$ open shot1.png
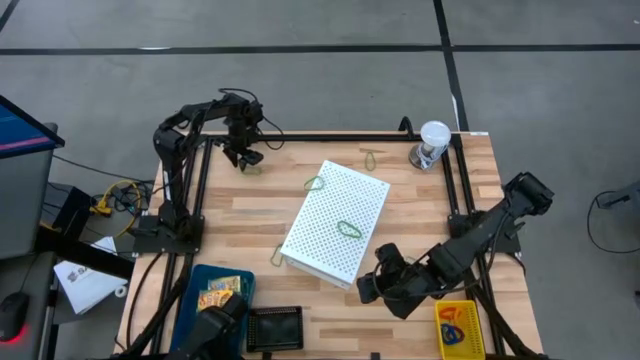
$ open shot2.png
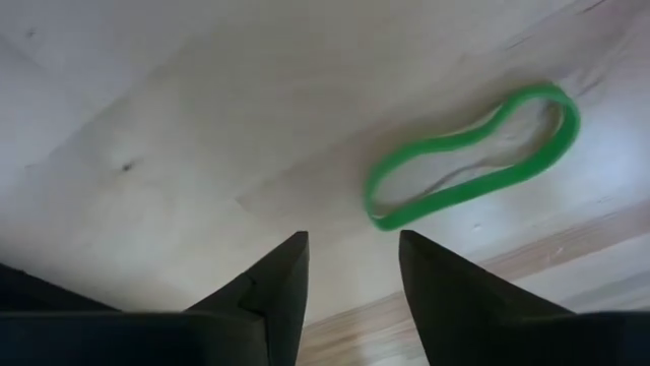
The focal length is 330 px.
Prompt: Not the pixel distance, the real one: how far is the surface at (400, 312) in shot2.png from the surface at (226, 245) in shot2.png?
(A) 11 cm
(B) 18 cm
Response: A

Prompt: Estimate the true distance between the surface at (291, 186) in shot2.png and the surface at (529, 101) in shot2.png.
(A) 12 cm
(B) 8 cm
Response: B

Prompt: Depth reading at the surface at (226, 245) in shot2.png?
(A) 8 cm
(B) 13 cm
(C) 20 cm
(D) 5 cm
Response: B

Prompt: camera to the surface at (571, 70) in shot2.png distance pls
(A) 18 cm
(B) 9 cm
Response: B

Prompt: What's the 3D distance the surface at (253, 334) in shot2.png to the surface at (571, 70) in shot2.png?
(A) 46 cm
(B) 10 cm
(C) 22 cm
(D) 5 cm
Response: B

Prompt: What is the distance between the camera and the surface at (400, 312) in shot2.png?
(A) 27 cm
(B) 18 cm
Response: B

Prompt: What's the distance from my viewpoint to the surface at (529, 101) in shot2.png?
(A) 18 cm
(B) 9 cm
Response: B

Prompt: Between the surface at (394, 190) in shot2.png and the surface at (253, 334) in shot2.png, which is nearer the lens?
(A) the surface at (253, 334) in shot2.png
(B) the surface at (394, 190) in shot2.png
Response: A

